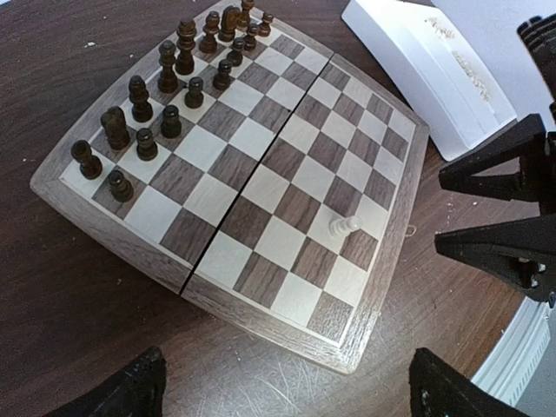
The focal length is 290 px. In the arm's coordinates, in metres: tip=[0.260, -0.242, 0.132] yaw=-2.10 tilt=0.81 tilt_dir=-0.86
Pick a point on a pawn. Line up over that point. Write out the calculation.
Pawn: at (343, 228)
Going straight down, the gripper lands at: (235, 338)
Offset right in the image ~ 0.070 m
Offset up in the image ~ 0.082 m
Image right, in the arm's axes = (cos(yaw), sin(yaw)) = (cos(-2.10), sin(-2.10)) = (-0.505, -0.863)
Image up, in the arm's axes = (-sin(yaw), cos(yaw)) = (0.863, -0.505)
Move = offset right * image right + offset up * image up = 0.070 * (-0.505, -0.863) + 0.082 * (0.863, -0.505) = (0.035, -0.102) m
New position = tip + move = (0.260, -0.242) + (0.035, -0.102) = (0.295, -0.344) m
Length of the move = sqrt(0.035**2 + (-0.102)**2) = 0.108 m
Lined up to begin with (within 0.02 m)? 0.108 >= 0.02, so no
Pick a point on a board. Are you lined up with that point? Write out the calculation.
Board: at (382, 291)
Going straight down, the gripper lands at: (235, 338)
Offset right in the image ~ 0.117 m
Offset up in the image ~ 0.036 m
Image right, in the arm's axes = (cos(yaw), sin(yaw)) = (cos(-2.10), sin(-2.10)) = (-0.505, -0.863)
Image up, in the arm's axes = (-sin(yaw), cos(yaw)) = (0.863, -0.505)
Move = offset right * image right + offset up * image up = 0.117 * (-0.505, -0.863) + 0.036 * (0.863, -0.505) = (-0.028, -0.119) m
New position = tip + move = (0.260, -0.242) + (-0.028, -0.119) = (0.232, -0.361) m
Length of the move = sqrt((-0.028)**2 + (-0.119)**2) = 0.122 m
Lined up (within 0.02 m)? 0.122 >= 0.02, so no
